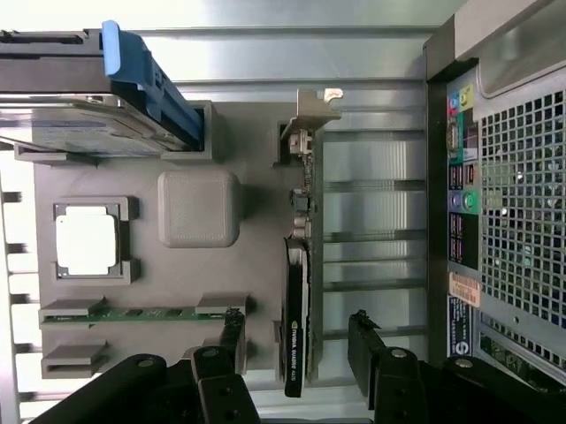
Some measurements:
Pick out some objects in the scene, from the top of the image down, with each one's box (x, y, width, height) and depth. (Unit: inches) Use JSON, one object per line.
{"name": "hard drive", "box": [0, 21, 203, 135], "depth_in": 4.5}
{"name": "green RAM stick", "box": [42, 307, 183, 17], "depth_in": 9.9}
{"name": "green RAM stick", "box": [480, 334, 86, 62], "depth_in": 7.9}

